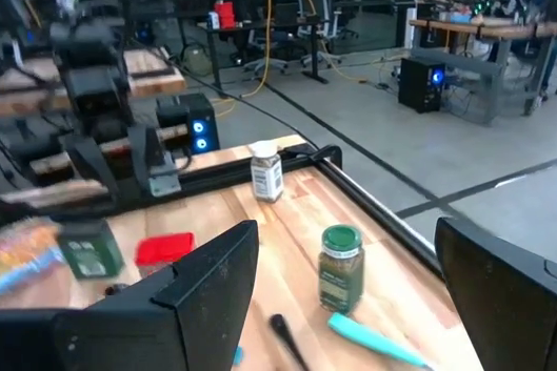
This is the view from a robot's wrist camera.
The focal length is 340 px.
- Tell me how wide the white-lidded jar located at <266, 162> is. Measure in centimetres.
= 5
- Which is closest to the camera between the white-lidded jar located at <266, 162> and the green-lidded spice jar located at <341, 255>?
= green-lidded spice jar
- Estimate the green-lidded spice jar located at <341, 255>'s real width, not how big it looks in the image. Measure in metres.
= 0.05
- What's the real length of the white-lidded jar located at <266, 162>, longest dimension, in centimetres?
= 11
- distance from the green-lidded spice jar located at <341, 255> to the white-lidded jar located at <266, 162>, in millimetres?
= 278
